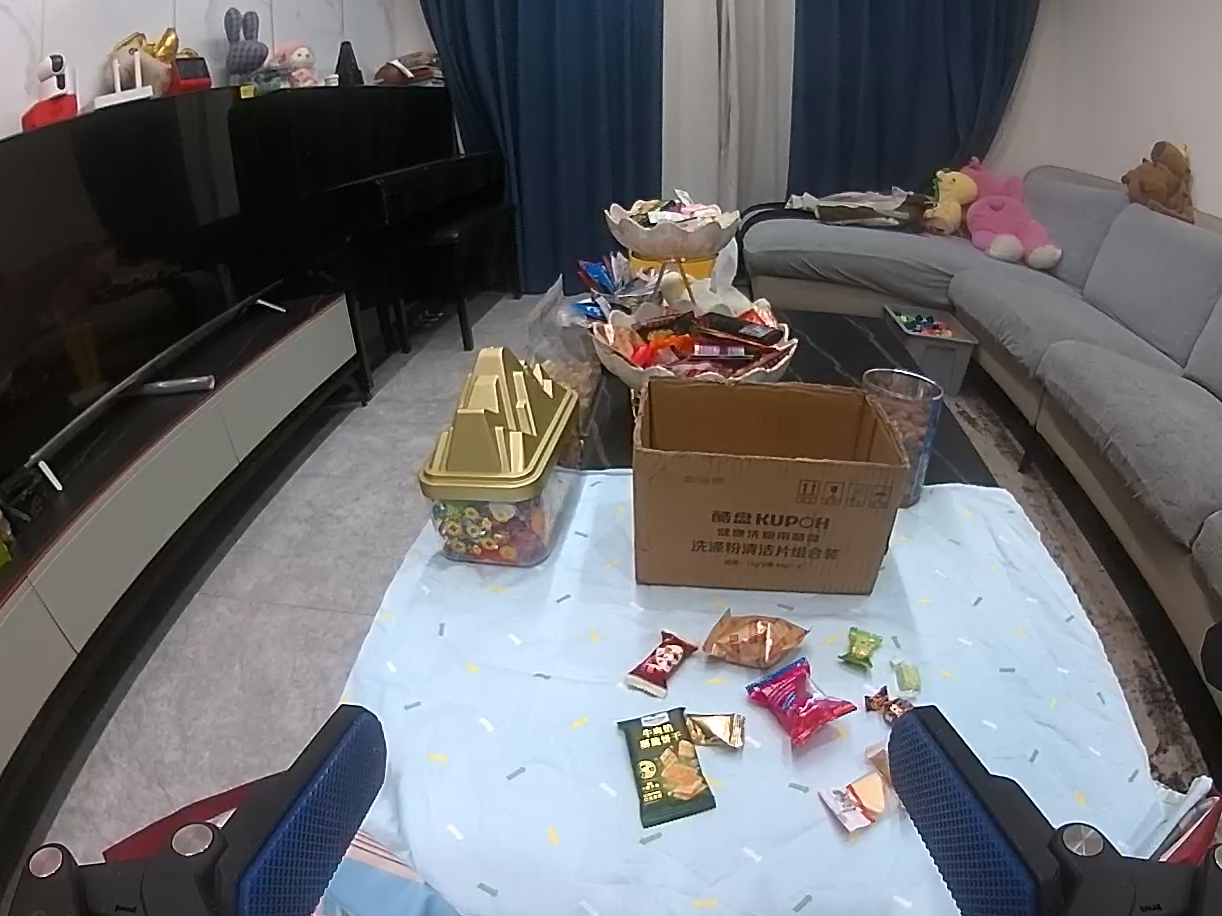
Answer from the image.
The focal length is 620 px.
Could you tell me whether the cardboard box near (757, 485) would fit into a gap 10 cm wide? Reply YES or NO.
NO

